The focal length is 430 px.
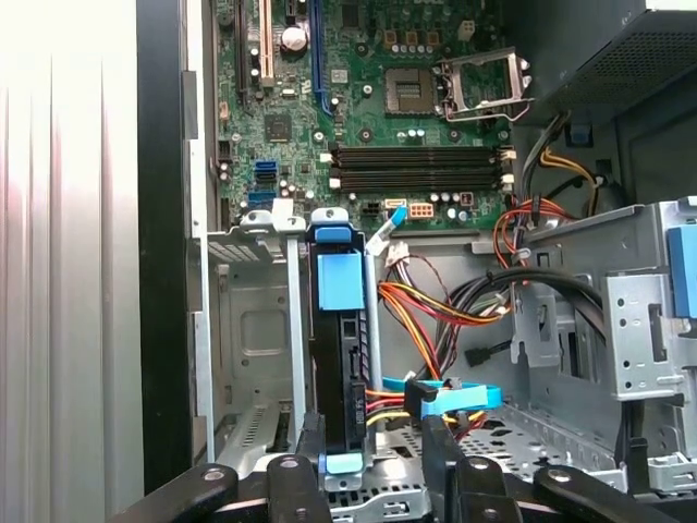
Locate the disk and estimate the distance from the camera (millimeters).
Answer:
(339, 359), 206 millimeters

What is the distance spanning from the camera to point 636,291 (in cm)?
21.5

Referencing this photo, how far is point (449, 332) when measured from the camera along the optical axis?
0.30 meters

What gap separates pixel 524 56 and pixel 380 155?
14.7 cm

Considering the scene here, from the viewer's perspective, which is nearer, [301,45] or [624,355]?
[624,355]

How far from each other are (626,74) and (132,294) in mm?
410

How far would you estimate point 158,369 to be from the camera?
17.7cm

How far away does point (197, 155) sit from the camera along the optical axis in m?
0.19

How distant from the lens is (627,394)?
0.689ft

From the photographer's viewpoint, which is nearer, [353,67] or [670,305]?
[670,305]

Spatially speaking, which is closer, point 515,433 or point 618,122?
point 515,433

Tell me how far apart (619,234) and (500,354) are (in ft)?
0.51

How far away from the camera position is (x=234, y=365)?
1.141ft

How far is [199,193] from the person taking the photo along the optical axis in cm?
19.2

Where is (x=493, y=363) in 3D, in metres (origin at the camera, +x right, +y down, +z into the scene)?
(0.126, 0.083, 0.371)

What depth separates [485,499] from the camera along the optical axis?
0.299 feet

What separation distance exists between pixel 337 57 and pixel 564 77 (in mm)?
180

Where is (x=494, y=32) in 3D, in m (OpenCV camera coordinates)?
(0.130, -0.210, 0.380)
